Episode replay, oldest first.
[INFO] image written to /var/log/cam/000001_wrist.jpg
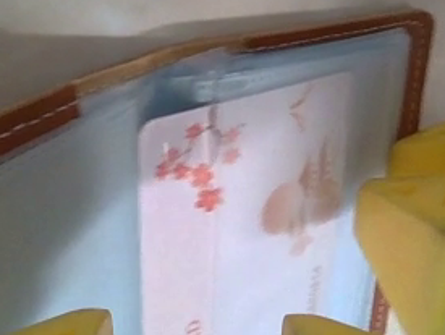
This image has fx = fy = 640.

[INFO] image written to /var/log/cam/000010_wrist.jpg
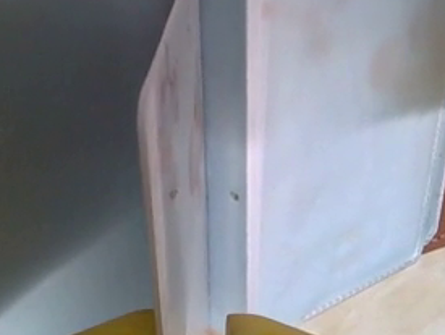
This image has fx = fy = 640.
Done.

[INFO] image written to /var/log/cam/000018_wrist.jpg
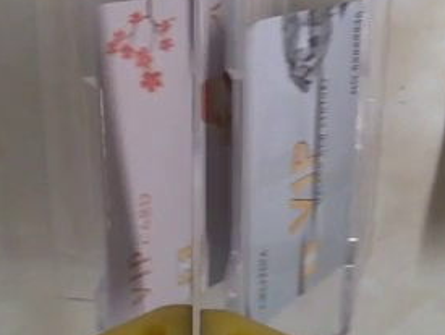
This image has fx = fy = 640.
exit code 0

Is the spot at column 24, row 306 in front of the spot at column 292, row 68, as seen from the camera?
No.
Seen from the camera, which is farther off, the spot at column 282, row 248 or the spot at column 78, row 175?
The spot at column 78, row 175.
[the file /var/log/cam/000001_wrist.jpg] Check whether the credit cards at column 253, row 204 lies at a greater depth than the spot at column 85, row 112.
Yes.
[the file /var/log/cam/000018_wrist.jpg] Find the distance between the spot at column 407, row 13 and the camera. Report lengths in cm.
Around 19.5cm.
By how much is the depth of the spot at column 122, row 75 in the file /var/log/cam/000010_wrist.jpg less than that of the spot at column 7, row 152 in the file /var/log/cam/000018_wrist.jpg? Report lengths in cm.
9.3cm.
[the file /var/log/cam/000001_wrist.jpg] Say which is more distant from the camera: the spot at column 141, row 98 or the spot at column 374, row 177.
The spot at column 374, row 177.
